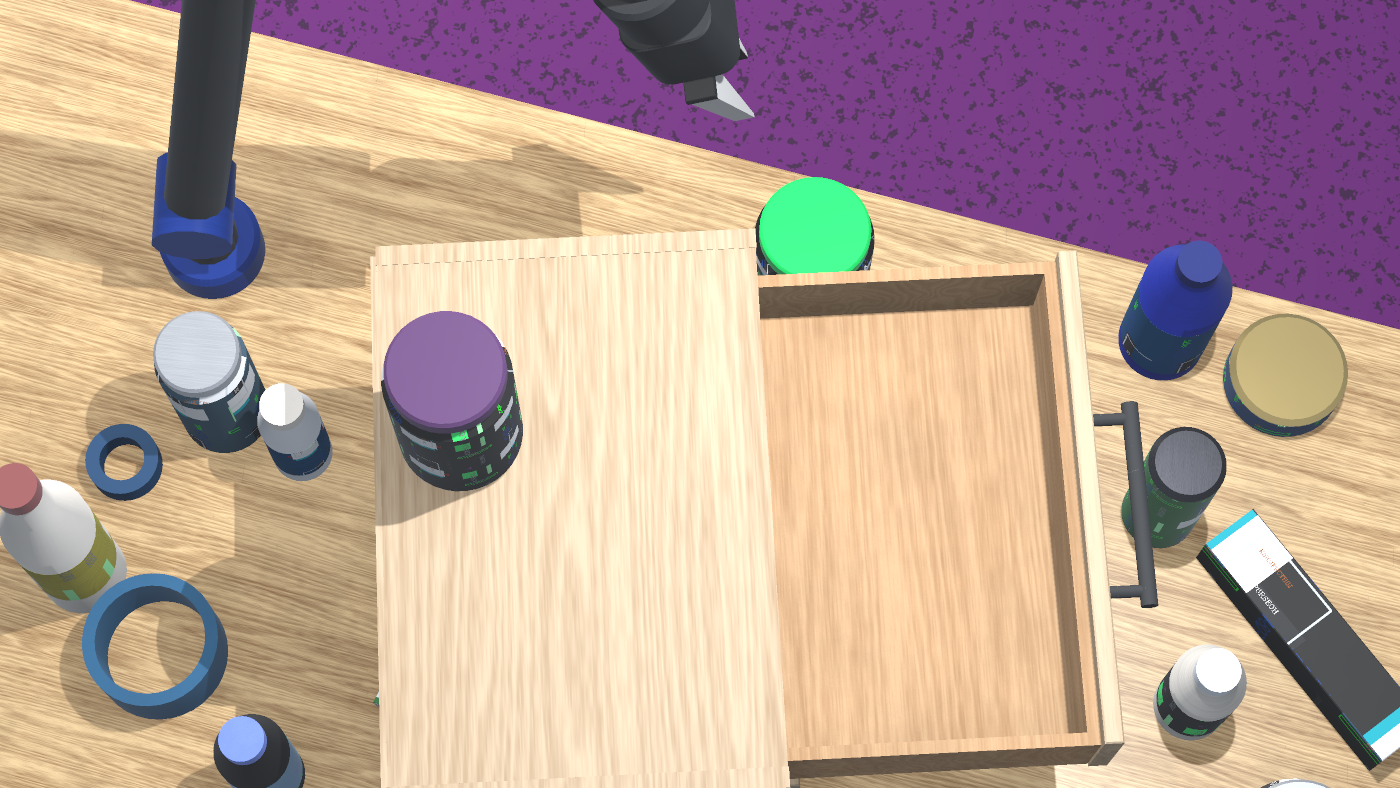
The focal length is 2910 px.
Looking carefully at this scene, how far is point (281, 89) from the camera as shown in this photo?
2.179 meters

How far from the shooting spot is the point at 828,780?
202.7 cm

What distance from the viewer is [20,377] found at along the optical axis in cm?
211.1

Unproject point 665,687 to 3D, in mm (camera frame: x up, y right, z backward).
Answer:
(-176, -21, -1746)

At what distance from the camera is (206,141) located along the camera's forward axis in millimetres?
1877

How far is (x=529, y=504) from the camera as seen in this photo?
1779mm

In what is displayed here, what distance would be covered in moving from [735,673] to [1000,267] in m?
0.321

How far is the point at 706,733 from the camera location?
68.41 inches

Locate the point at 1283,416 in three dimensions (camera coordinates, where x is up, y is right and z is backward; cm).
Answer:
(-1.6, 41.6, -207.1)

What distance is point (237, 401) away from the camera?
2.001 m

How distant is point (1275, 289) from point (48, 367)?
137.9cm

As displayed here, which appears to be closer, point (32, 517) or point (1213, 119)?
point (32, 517)

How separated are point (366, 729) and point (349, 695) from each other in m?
0.027

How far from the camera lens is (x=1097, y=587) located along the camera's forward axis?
178.1cm

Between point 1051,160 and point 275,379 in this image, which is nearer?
point 275,379

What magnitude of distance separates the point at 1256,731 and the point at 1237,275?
102.9cm

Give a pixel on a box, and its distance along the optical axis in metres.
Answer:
(1307, 636), 2.019 metres

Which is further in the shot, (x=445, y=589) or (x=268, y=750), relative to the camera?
(x=268, y=750)
